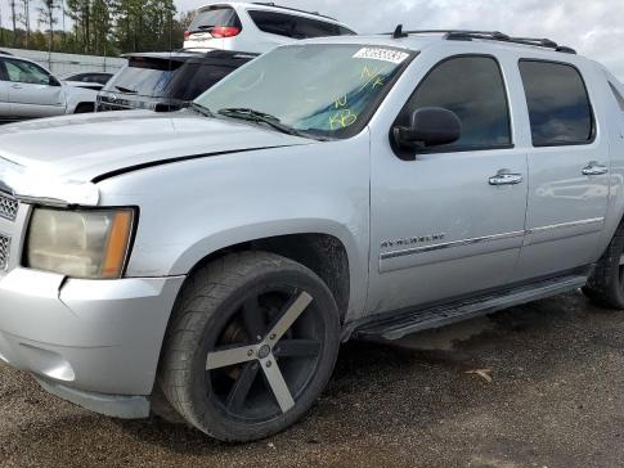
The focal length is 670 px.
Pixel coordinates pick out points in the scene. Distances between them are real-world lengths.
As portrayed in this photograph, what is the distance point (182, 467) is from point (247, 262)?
87 cm

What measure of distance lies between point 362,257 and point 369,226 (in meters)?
0.15

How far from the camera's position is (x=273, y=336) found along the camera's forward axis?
9.32 feet

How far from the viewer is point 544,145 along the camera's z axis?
389 centimetres

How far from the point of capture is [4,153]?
2.75m

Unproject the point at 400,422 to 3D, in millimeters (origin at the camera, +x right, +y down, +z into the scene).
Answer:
(424, 901, 3147)

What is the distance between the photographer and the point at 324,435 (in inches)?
118

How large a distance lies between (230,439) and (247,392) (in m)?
0.20

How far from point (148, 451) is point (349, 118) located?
5.70ft

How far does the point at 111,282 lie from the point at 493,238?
2.09 m

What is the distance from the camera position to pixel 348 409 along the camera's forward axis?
128 inches

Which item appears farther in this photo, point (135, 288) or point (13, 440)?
point (13, 440)

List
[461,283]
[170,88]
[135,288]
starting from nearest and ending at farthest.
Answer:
[135,288], [461,283], [170,88]

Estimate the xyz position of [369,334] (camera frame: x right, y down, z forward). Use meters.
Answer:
(0.29, 0.50, 3.28)

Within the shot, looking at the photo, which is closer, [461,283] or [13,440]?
[13,440]

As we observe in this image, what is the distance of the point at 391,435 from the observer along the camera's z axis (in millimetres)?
3024

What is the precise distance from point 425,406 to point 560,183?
161 cm

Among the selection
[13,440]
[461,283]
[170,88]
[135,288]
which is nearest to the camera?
[135,288]

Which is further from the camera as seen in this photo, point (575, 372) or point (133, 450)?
point (575, 372)

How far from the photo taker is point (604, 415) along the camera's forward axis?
3333 millimetres

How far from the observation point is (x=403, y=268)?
3238mm

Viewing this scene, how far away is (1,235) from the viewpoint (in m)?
2.59

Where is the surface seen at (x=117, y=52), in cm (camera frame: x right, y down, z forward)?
(-1671, -1568, 5925)
